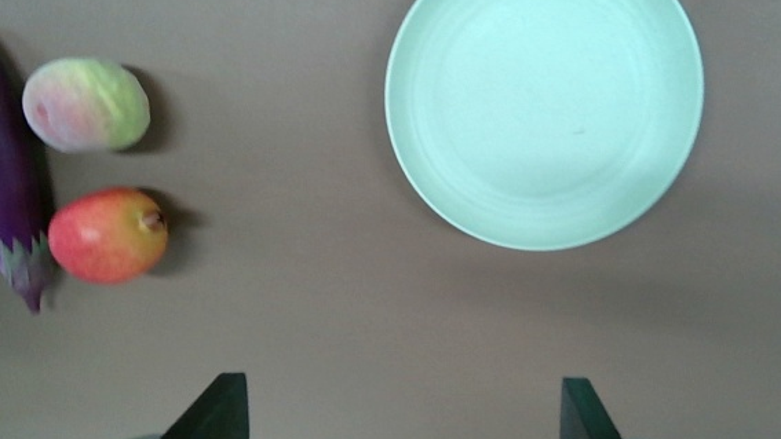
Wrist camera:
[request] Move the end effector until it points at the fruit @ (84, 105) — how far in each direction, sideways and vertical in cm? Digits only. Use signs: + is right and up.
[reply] (-24.3, 9.7)
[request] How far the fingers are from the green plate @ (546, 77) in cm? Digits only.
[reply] 29.1
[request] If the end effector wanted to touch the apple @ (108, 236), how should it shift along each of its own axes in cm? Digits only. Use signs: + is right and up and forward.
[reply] (-23.9, 0.1, 23.6)
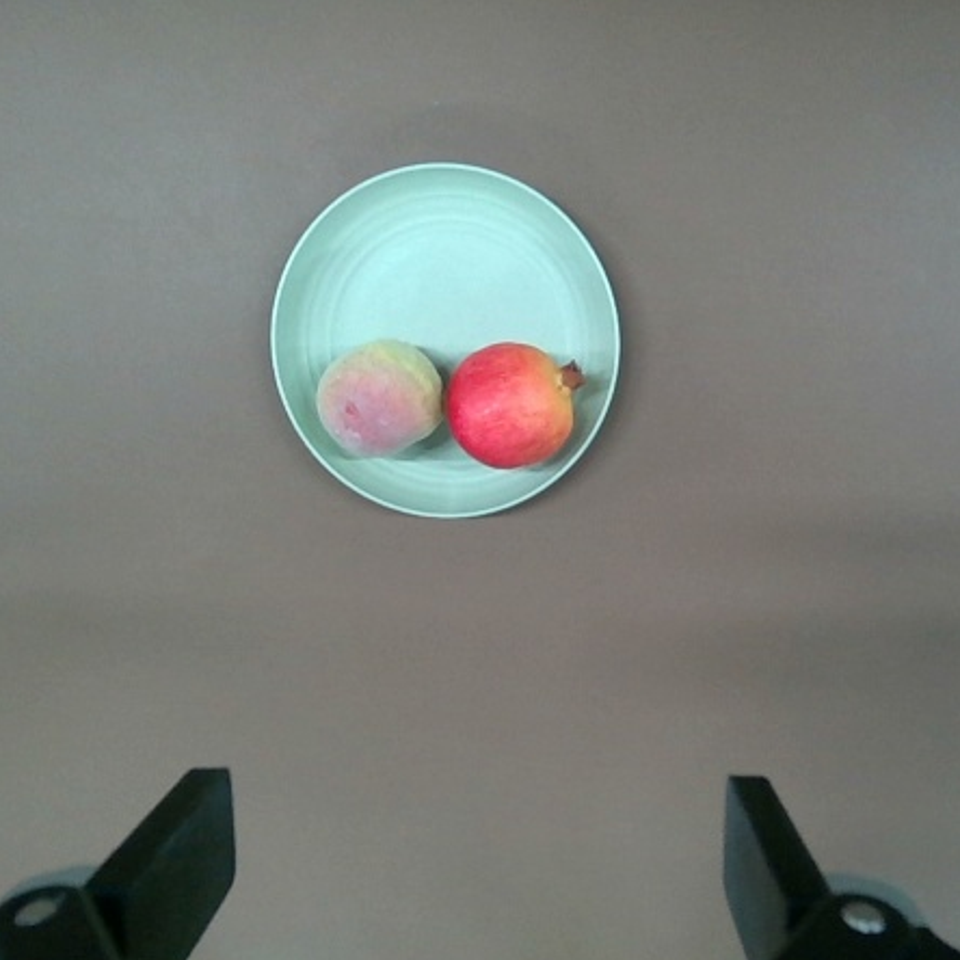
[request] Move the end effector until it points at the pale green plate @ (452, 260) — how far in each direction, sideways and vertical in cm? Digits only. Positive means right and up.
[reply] (-4.4, 16.2)
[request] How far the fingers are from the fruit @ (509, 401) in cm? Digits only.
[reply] 34.5
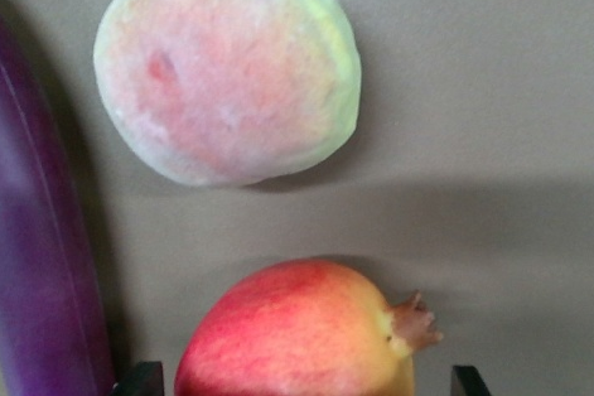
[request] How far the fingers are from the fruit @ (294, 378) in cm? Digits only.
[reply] 3.2
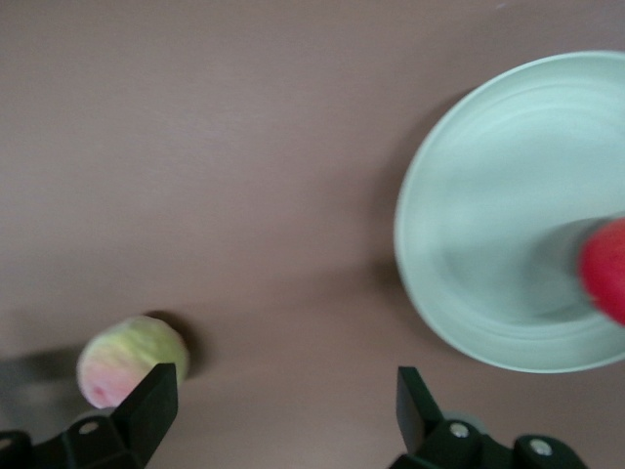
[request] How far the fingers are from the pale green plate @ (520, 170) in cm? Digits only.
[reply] 22.3
